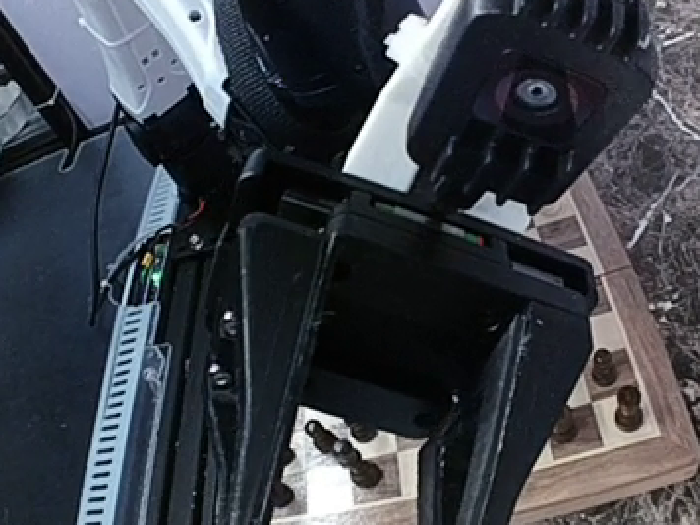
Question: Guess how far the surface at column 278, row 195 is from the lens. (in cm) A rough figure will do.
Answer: About 17 cm

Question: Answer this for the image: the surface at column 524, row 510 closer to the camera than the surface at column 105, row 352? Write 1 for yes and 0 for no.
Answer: 1

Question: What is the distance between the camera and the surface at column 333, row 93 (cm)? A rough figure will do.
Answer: About 23 cm

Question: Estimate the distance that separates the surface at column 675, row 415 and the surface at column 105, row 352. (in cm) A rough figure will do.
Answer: About 47 cm

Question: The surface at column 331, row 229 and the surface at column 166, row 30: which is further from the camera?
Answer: The surface at column 166, row 30

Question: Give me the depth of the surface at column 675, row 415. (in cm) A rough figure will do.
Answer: About 35 cm

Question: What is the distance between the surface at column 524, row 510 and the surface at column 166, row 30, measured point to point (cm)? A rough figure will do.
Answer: About 32 cm

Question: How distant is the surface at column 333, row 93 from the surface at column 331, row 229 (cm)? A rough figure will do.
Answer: About 9 cm

